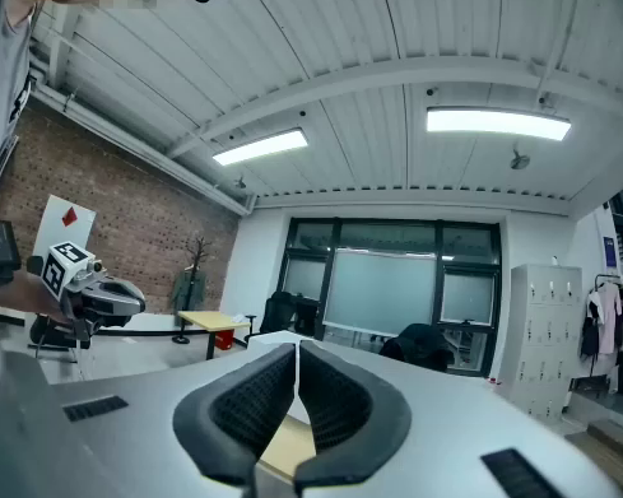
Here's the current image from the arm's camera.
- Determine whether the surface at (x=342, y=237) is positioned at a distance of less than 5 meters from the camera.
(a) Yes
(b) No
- a
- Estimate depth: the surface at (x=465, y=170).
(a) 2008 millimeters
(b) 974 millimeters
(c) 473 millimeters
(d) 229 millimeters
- a
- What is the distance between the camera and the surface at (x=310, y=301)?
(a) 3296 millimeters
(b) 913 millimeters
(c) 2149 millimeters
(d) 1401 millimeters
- a
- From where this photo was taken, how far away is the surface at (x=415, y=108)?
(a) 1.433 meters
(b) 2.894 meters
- a
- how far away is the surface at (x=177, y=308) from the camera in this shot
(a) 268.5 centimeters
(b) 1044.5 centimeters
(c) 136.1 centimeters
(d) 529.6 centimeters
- a
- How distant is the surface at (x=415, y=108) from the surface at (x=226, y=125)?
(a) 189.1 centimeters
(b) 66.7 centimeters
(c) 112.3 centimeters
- a
